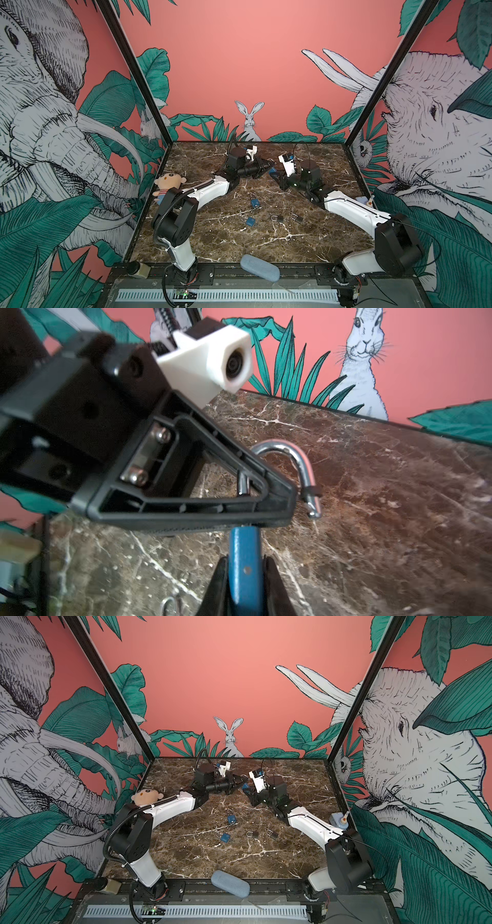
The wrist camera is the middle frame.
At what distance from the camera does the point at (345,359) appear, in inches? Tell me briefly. 15 inches from the camera.
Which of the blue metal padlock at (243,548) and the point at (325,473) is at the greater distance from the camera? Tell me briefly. The point at (325,473), I'd say.
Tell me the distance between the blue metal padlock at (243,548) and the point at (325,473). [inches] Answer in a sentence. They're about 12 inches apart.
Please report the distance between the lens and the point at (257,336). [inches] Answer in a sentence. That's 20 inches.
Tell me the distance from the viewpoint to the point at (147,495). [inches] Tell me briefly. 3 inches from the camera.
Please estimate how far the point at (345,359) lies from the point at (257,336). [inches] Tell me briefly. Somewhere around 10 inches.
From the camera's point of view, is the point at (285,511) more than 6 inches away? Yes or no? no
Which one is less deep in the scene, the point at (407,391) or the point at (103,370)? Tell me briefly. Looks like the point at (103,370).
